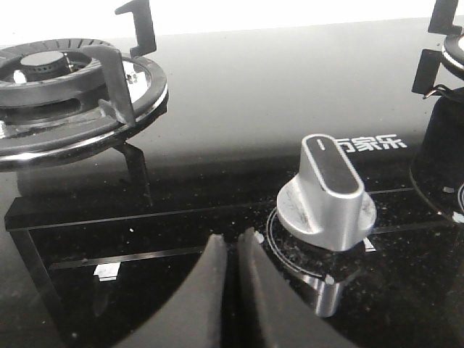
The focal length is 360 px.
**Question:** Moving at the same steady speed straight from the camera, which could the gripper reach first, the black pan support or the silver knob?
**Answer:** The silver knob

**Question:** A robot computes the horizontal offset from the silver knob to the black pan support in image pixels, with x increasing rightward. Is that offset positive or negative?
**Answer:** Negative

**Question:** Turning the image 90 degrees counterclockwise, in which half would the black pan support land, bottom or top?
**Answer:** Bottom

**Question:** To tow the silver knob toward the nearer side edge of the picture, do you pull it right?
**Answer:** Yes

